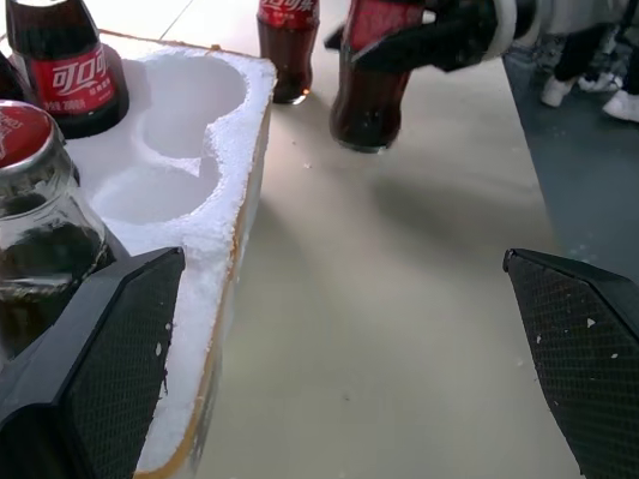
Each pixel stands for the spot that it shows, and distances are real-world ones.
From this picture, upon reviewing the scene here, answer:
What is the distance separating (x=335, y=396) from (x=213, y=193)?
12.7 centimetres

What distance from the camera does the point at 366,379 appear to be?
0.266 m

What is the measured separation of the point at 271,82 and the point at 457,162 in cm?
20.3

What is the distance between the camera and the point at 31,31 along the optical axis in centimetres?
23.1

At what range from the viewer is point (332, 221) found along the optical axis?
34.5 centimetres

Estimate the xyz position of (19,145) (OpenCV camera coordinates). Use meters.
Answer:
(-0.070, -0.022, 0.106)

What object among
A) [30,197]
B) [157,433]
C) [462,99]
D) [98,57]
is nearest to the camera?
[30,197]

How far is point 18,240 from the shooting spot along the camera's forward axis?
11.9 centimetres

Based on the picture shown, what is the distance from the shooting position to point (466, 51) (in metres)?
0.308

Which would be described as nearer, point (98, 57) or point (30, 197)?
point (30, 197)

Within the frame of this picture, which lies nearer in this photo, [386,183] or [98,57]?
[98,57]

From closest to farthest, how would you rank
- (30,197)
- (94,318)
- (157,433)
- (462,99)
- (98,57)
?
1. (94,318)
2. (30,197)
3. (157,433)
4. (98,57)
5. (462,99)

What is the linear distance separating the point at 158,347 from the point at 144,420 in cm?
1.3

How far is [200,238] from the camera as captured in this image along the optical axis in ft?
0.648

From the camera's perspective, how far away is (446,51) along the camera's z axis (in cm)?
30.5

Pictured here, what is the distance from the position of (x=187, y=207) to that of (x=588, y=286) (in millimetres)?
186

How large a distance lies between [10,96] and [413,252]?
253 mm

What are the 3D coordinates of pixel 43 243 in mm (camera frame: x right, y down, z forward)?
(-74, 1, 124)

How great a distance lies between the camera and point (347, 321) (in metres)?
0.289

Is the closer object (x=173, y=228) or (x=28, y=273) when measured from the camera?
(x=28, y=273)

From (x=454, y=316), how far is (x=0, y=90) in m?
0.270

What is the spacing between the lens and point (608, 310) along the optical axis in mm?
71

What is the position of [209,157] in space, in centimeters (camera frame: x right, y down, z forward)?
(-5.6, -4.1, 23.7)
